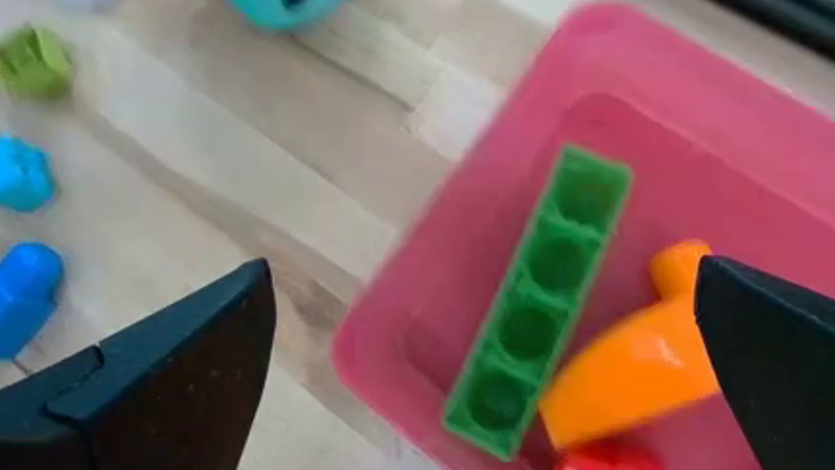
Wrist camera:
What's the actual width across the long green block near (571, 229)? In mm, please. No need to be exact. 32
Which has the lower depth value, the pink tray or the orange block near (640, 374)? orange block
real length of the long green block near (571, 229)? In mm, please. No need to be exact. 126
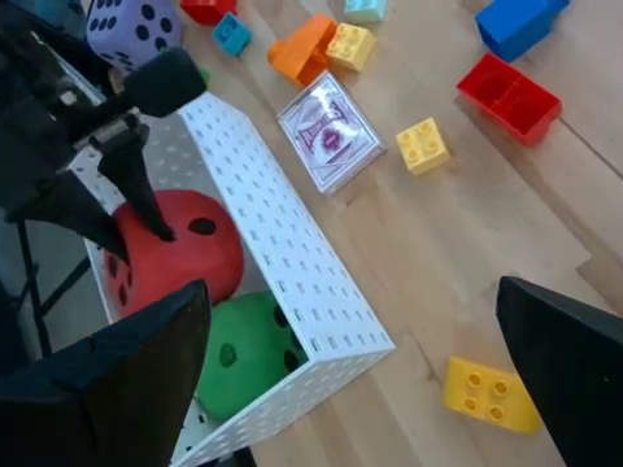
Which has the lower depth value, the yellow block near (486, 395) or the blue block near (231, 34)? yellow block
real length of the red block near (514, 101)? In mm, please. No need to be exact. 65
